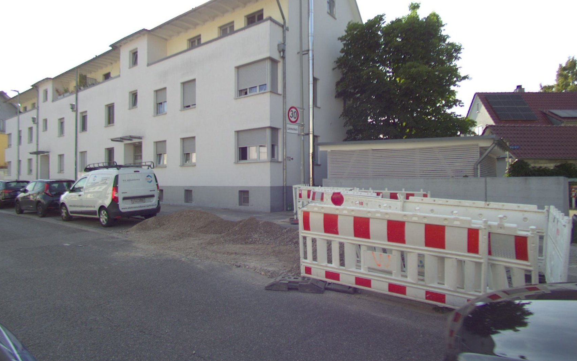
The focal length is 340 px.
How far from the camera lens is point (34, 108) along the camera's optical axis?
109ft

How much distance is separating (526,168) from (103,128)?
25.3 metres

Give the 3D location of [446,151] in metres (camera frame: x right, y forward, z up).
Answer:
(4.55, 9.93, 0.82)

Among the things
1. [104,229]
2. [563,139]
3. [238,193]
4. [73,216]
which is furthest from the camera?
[563,139]

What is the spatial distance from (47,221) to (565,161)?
84.4 feet

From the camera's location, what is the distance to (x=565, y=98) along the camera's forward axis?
30193 mm

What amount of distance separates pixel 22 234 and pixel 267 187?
785 cm

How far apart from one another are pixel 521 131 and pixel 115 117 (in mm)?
24678

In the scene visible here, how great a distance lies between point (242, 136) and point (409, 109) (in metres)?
8.05

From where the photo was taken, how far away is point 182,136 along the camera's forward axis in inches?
654

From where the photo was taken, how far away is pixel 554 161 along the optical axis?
64.7 ft

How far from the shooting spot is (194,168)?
1613 centimetres

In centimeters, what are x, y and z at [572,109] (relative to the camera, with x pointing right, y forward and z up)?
(2371, 2913, 583)

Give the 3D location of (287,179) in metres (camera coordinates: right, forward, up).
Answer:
(-0.03, 14.40, 0.03)

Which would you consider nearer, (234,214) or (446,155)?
(446,155)

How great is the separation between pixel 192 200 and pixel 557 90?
37.7 meters

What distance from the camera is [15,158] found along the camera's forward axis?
31.7m

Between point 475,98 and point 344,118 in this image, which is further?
point 475,98

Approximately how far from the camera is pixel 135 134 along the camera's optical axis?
63.3 feet

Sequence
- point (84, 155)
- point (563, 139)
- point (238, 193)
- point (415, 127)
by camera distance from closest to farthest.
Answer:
point (238, 193) < point (415, 127) < point (563, 139) < point (84, 155)

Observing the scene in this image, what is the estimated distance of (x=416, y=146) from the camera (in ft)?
34.1

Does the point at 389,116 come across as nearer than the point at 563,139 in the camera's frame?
Yes

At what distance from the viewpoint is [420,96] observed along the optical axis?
1536 cm
